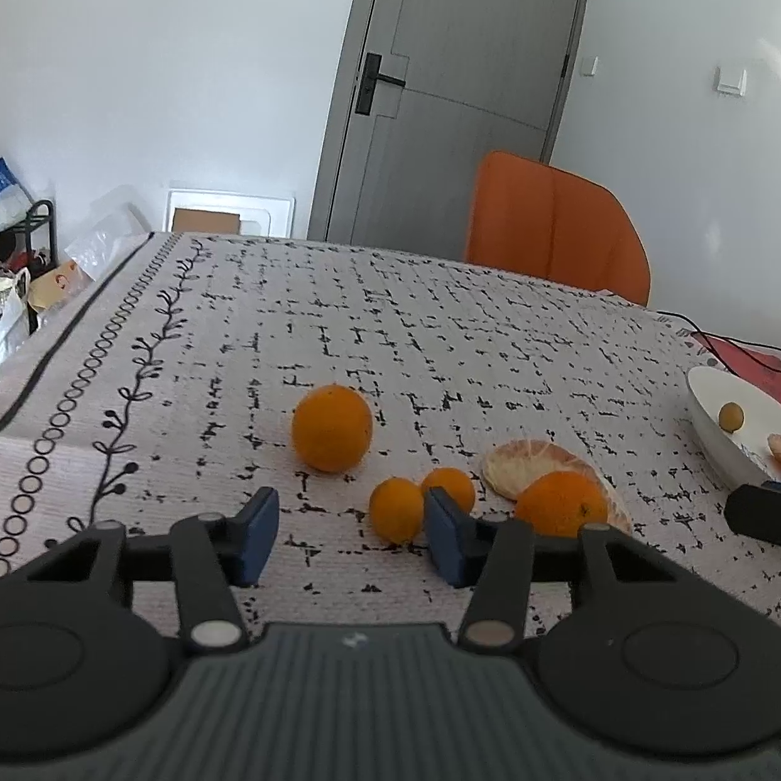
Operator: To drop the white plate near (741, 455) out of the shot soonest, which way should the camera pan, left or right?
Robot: left
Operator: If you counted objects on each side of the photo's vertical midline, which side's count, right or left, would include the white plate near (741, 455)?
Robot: right
